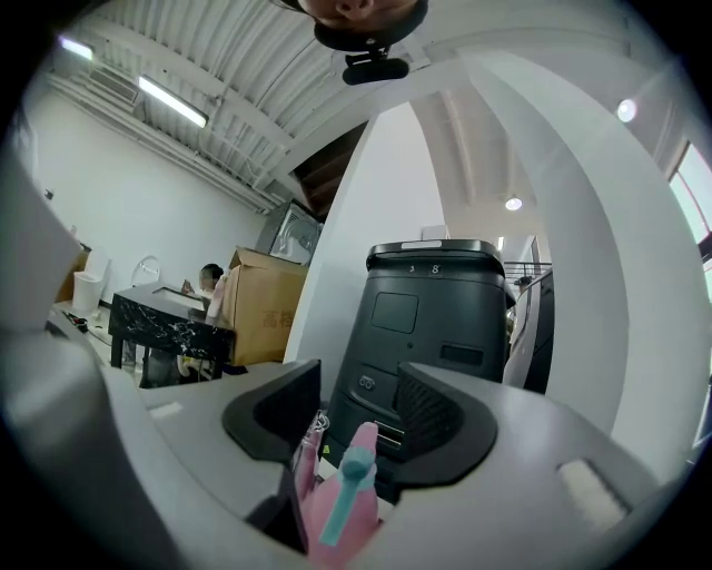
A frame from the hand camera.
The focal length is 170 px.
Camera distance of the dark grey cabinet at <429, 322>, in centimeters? 46.1 cm
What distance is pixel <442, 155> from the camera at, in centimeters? 392.7 cm
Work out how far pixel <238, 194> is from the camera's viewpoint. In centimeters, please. 225.4 cm
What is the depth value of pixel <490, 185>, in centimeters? 415.2 cm
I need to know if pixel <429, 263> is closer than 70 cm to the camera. yes
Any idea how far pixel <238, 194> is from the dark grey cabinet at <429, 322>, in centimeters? 324.7 cm
